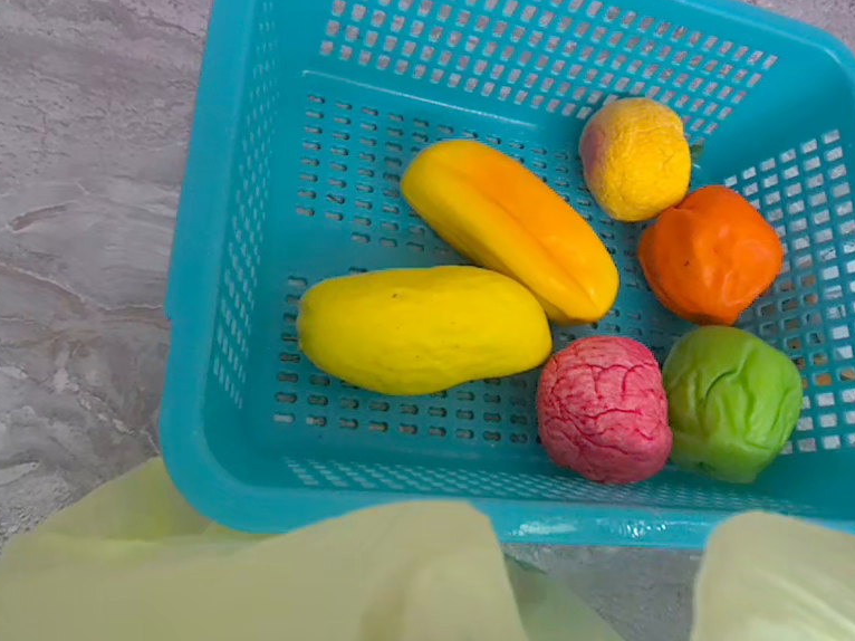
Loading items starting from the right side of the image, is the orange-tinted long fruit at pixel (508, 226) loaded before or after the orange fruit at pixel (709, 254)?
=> after
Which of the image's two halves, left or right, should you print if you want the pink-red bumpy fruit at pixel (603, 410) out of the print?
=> left
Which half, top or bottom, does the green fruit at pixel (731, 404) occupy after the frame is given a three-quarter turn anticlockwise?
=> bottom
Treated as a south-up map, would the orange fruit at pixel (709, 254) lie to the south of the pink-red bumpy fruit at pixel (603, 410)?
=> yes
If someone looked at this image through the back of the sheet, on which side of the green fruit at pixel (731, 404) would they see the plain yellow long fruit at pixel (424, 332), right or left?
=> right
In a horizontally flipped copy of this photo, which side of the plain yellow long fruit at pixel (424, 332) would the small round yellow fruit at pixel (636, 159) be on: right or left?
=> left
